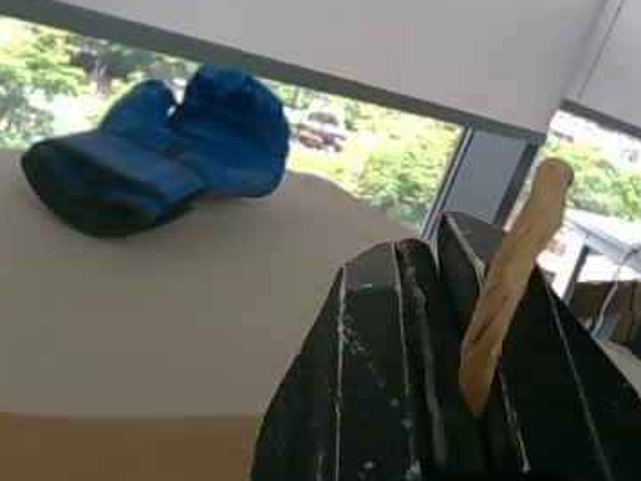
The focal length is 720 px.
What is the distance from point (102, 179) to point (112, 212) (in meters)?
0.027

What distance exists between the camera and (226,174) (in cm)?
62.1

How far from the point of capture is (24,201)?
1.715 ft

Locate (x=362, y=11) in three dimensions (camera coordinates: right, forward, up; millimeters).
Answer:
(57, 949, 308)

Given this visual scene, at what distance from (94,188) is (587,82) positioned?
112.2 cm

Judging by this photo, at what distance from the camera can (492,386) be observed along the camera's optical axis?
0.200 feet

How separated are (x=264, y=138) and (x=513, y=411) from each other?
2.141 ft

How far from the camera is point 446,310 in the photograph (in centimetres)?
7.1

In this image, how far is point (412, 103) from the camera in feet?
3.557

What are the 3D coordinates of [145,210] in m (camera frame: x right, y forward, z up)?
(-0.120, 0.499, 0.021)

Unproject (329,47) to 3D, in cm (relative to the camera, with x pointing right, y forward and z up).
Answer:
(1.3, 94.3, 25.6)

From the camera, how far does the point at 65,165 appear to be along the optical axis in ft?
1.691

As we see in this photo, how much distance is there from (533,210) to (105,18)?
0.748 m

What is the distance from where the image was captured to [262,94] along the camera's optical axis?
2.226 ft

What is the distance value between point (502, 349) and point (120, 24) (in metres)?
0.760

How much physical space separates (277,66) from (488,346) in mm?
877

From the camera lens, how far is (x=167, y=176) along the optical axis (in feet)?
1.758

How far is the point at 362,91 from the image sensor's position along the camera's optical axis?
1.011 m
